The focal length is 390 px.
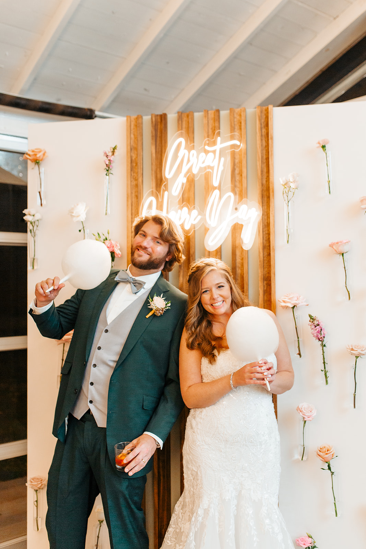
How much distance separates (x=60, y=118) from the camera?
3229 millimetres

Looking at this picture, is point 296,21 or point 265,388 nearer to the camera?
point 265,388

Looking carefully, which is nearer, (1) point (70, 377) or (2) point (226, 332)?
(2) point (226, 332)

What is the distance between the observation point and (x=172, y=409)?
209 centimetres

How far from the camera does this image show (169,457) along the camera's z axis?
8.29 ft

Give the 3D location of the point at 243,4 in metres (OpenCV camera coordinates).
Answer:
(0.41, -1.84, 2.69)

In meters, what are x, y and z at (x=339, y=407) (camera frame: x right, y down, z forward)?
(0.93, 0.79, 2.35)

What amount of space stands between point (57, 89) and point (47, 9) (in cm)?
70

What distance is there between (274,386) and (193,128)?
67.8 inches

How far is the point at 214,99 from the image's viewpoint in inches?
139

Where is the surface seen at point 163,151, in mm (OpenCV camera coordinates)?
(-133, -836, 2678)

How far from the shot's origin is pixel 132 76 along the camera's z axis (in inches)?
126

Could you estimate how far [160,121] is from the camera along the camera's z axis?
269cm

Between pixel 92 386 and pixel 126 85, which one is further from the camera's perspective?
pixel 126 85

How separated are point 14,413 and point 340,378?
242 centimetres

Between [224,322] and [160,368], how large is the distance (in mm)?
434

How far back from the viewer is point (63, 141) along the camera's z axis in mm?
2777

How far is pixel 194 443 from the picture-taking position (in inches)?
79.0

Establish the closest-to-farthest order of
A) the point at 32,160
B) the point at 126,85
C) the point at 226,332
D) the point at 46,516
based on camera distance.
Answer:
the point at 226,332 → the point at 46,516 → the point at 32,160 → the point at 126,85

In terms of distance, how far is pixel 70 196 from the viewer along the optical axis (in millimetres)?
2760

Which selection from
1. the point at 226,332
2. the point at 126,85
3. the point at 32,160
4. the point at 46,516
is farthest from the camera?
the point at 126,85

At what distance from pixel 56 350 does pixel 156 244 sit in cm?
108

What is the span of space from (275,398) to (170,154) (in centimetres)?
170
